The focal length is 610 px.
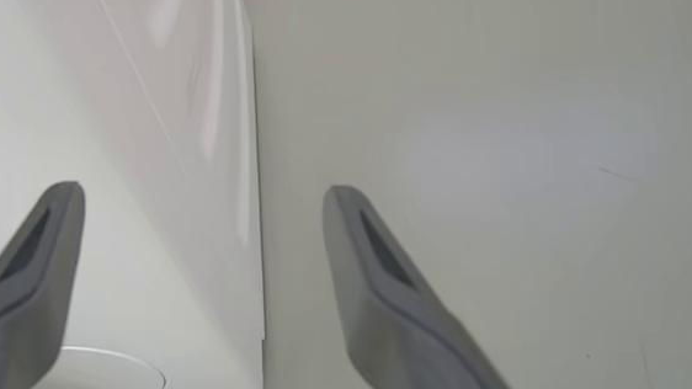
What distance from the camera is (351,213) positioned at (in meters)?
0.098

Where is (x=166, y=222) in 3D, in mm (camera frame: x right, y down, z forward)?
(-77, 14, 264)

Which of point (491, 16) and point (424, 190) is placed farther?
point (491, 16)

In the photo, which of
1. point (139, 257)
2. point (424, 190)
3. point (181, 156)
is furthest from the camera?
point (424, 190)

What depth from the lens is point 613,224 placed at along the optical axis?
48.4 cm

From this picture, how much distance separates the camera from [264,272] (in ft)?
1.612

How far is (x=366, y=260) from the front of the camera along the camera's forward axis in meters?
0.091

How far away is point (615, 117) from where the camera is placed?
0.539 metres

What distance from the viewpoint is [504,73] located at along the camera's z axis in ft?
1.923

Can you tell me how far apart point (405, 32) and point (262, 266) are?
11.59 inches

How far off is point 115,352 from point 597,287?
311 millimetres

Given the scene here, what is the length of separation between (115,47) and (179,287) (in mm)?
122

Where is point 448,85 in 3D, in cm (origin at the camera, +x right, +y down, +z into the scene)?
(9.1, -9.9, 58.7)

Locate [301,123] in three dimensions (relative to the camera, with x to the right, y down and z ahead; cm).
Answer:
(-4.1, -6.6, 58.6)

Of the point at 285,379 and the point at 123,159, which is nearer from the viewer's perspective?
the point at 123,159

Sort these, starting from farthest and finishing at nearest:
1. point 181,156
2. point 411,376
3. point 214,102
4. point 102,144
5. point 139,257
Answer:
point 214,102 > point 181,156 > point 139,257 > point 102,144 > point 411,376

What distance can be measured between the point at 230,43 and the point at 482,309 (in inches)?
10.83

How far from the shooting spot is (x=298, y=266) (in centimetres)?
49.4

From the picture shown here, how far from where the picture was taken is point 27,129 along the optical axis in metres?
0.200

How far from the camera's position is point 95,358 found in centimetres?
34.4

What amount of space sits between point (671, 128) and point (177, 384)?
407 mm

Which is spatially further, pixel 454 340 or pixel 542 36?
pixel 542 36

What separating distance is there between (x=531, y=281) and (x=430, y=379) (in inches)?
15.97
